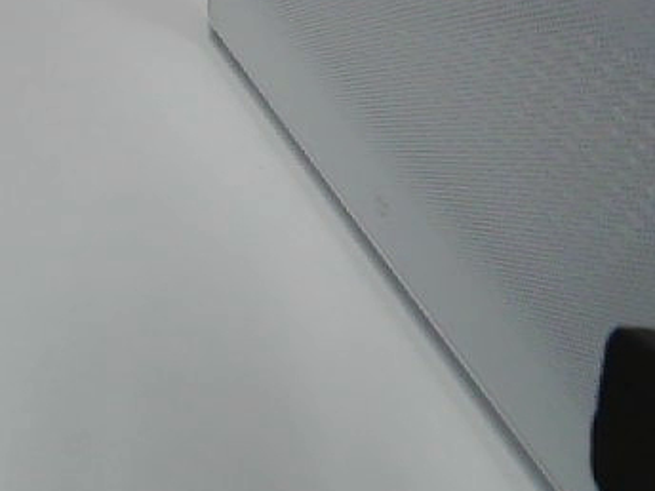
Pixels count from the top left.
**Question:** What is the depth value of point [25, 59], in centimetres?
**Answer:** 48.6 centimetres.

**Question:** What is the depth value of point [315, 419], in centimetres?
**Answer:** 38.6 centimetres.

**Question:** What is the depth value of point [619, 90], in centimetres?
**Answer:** 27.9 centimetres.

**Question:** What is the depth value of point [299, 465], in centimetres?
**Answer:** 37.4 centimetres.

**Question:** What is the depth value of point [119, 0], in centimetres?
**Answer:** 52.3 centimetres.

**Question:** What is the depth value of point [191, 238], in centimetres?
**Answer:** 43.0 centimetres.

